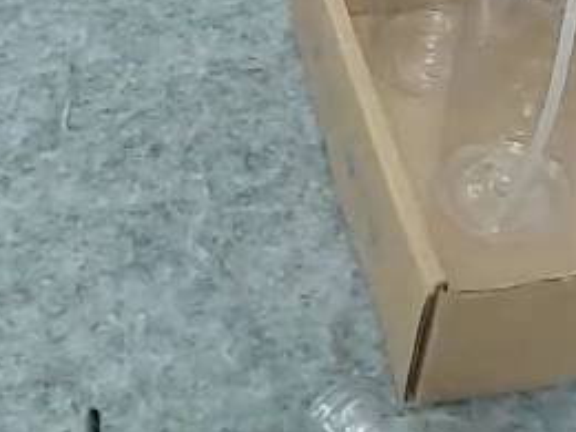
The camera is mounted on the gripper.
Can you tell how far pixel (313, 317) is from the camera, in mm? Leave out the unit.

268

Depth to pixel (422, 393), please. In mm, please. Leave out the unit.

244

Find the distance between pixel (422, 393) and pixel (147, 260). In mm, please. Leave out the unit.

87

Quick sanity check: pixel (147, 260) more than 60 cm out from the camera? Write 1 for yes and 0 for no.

0

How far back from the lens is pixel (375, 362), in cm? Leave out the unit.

25.8

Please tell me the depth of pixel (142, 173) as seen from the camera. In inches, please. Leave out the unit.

11.9

